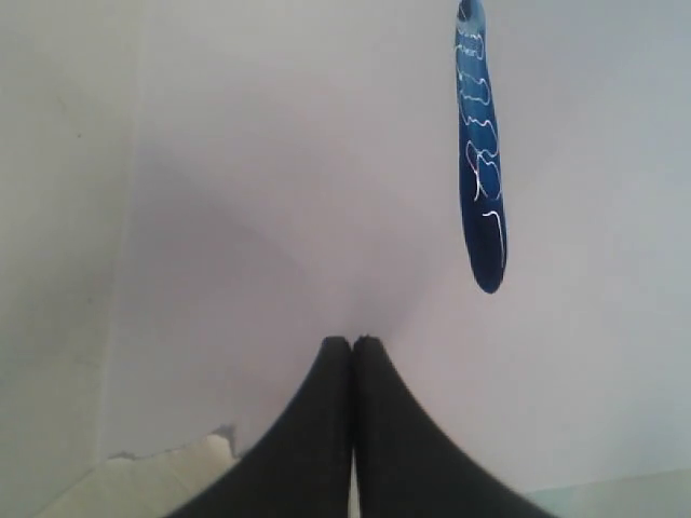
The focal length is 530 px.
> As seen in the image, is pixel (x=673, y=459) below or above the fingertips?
below
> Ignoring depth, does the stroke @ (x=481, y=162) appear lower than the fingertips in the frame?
no
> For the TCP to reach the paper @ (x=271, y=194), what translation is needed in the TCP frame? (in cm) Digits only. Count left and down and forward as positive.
[2.1, -3.2, 3.6]
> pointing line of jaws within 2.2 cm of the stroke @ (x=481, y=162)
no
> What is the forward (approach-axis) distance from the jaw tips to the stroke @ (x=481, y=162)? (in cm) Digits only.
7.4
